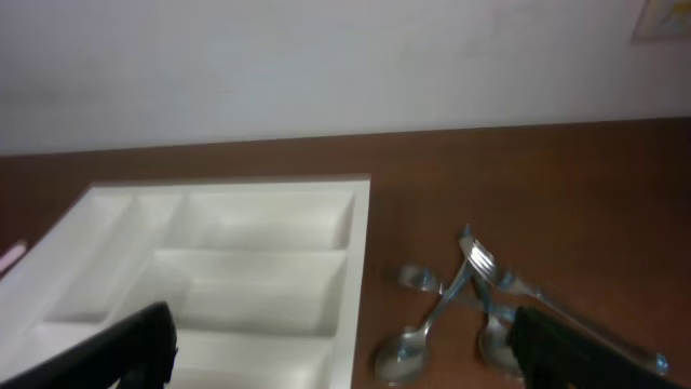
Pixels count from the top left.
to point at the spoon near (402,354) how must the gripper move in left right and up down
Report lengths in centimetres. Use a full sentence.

Aiming the tool tip at the spoon near (402,354) without moving forward requires 5.4 cm right and 19.8 cm down.

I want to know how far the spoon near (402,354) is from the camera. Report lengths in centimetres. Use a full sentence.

Seen from the camera, the spoon near (402,354) lies at a depth of 32.2 cm.

